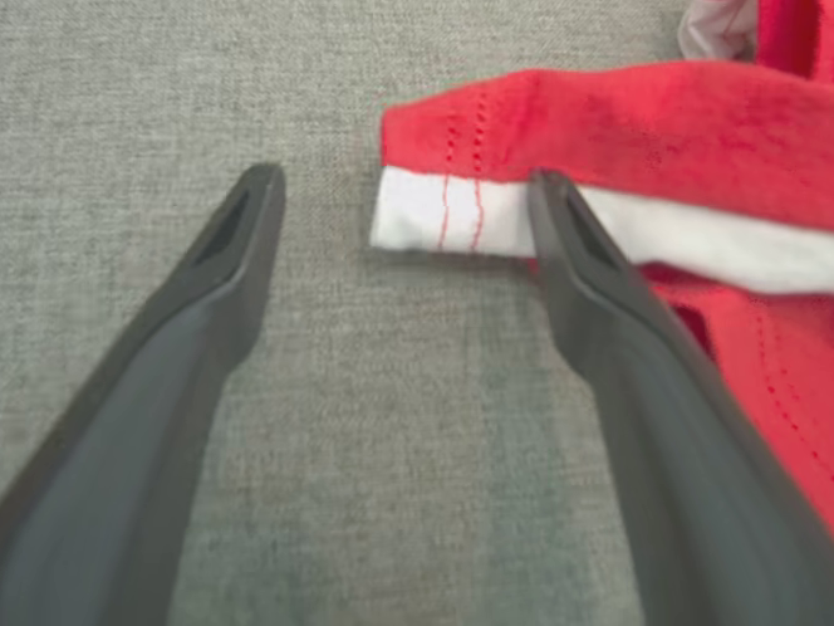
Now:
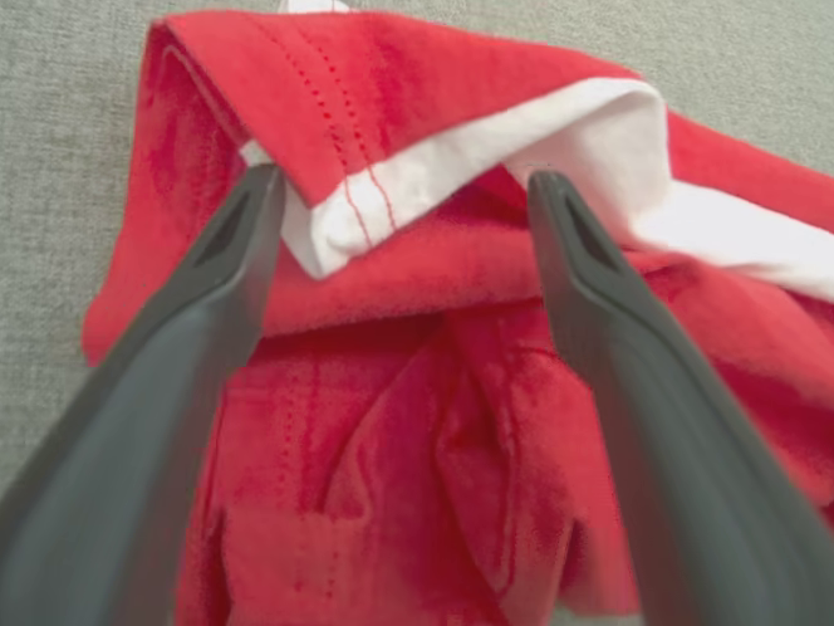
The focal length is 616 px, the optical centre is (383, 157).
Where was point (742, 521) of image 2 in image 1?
on the gripper
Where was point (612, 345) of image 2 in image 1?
on the gripper
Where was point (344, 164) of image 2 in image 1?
moved
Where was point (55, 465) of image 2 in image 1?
on the gripper
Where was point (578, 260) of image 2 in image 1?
on the gripper
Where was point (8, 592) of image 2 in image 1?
on the gripper
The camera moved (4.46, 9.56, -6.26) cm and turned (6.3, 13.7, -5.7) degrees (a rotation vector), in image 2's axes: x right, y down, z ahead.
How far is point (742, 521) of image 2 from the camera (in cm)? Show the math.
Match in image 1: it moves with the camera, so can't triangulate
Depth ≈ 5.5 cm
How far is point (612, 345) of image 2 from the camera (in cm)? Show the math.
Match in image 1: it moves with the camera, so can't triangulate
Depth ≈ 7.5 cm
